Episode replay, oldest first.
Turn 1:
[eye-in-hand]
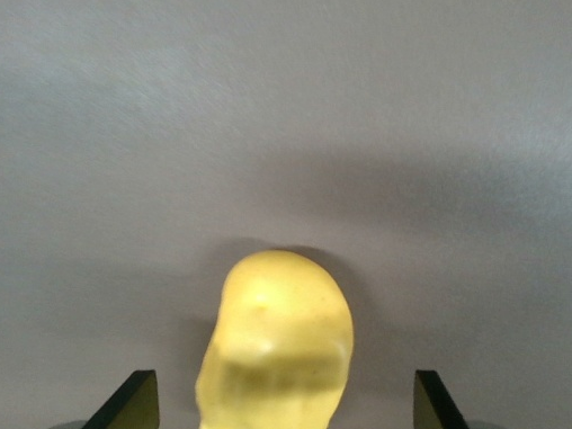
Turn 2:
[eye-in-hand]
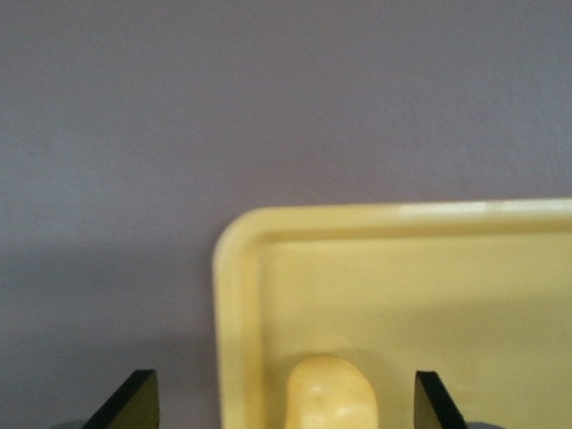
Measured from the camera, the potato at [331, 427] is 26.5 cm away.
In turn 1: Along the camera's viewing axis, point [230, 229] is 18.8 cm out.
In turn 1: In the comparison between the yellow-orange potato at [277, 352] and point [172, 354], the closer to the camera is the yellow-orange potato at [277, 352].
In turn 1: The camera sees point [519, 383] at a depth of 19.1 cm.
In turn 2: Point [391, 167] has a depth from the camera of 29.2 cm.
